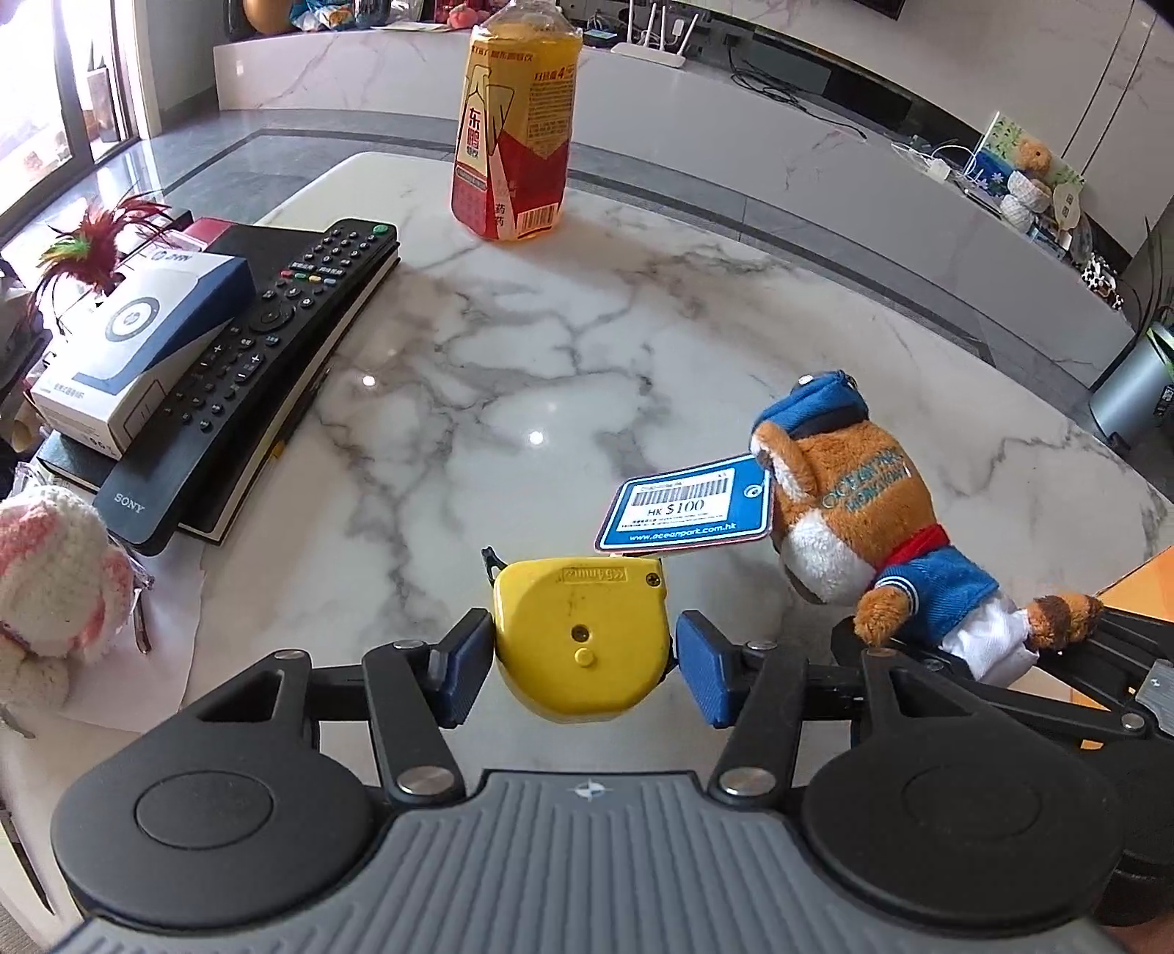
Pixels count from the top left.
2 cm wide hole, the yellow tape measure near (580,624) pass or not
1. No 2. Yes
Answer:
1.
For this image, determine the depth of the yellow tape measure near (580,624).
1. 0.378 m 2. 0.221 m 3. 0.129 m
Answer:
3.
